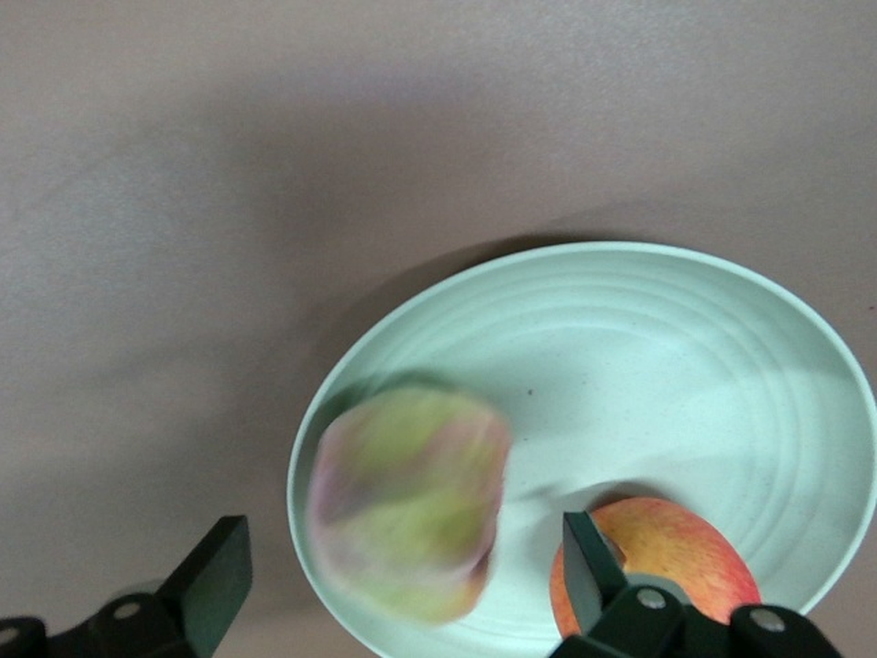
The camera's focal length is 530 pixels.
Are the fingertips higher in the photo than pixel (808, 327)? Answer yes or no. no
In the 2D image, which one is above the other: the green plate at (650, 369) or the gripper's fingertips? the green plate at (650, 369)
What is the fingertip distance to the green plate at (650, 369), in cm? 10.6 centimetres
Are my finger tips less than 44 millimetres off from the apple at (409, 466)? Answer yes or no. yes
